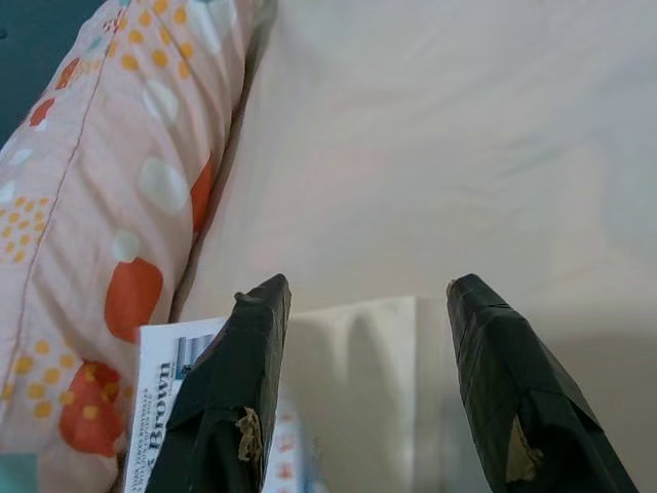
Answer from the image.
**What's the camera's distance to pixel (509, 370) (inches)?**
2.8 in

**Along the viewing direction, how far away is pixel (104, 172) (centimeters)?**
31.0 cm

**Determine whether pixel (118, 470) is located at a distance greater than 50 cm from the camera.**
no

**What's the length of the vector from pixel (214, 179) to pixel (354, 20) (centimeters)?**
18.1 cm

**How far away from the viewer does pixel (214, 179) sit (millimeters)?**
379 mm

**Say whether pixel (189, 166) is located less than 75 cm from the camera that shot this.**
yes

